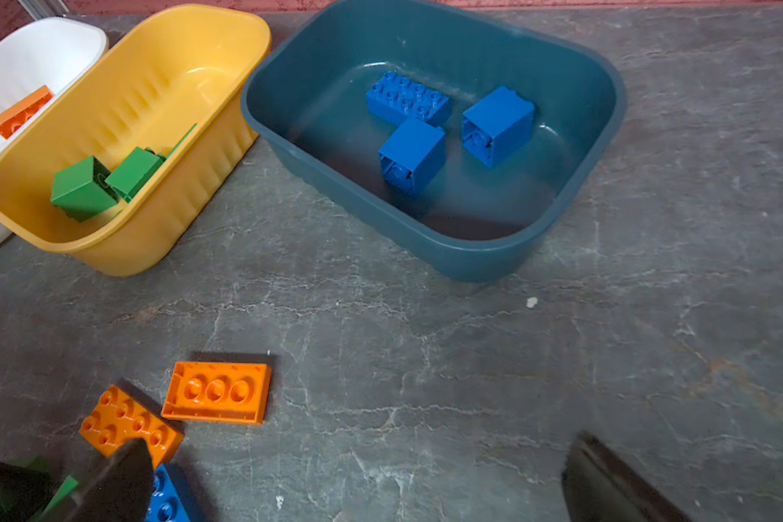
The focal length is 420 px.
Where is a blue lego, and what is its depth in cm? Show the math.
Location: (495, 128)
Edges: (480, 101), (516, 148)
Apparent size = sqrt((516 - 480)^2 + (148 - 101)^2) = 59 px
Real size ≈ 4.1 cm
Distance from the camera = focal length * real size / apparent size = 420 * 4.1 / 59 = 29.2 cm
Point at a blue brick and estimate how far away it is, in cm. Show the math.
Location: (411, 151)
Edges: (390, 183), (435, 127)
Apparent size = sqrt((435 - 390)^2 + (183 - 127)^2) = 72 px
Real size ≈ 5.1 cm
Distance from the camera = focal length * real size / apparent size = 420 * 5.1 / 72 = 29.8 cm
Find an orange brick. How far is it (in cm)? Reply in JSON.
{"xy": [215, 392], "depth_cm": 26.7}
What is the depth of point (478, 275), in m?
0.253
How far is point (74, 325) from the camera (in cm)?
32.6
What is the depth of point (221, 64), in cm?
44.1
